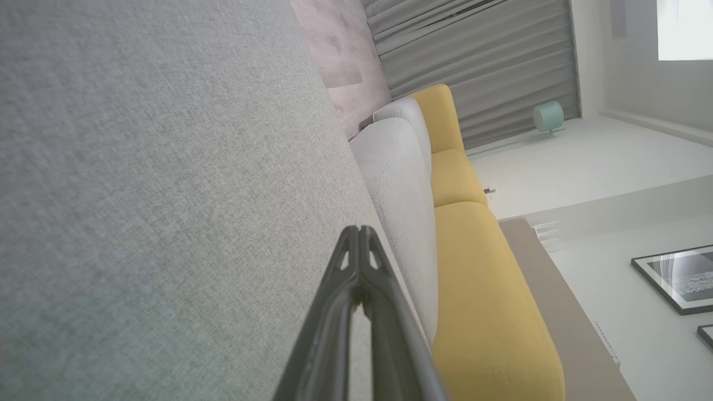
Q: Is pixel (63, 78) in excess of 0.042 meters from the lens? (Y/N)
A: Y
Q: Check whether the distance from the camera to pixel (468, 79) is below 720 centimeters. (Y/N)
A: Y
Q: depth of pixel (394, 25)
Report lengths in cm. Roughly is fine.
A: I'd say 303 centimeters.
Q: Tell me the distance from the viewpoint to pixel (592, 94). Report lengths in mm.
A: Somewhere near 2899 millimeters.
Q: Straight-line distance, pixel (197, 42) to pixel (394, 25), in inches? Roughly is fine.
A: It comes to 139 inches.
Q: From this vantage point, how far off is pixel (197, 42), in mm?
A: The depth is 157 millimeters.
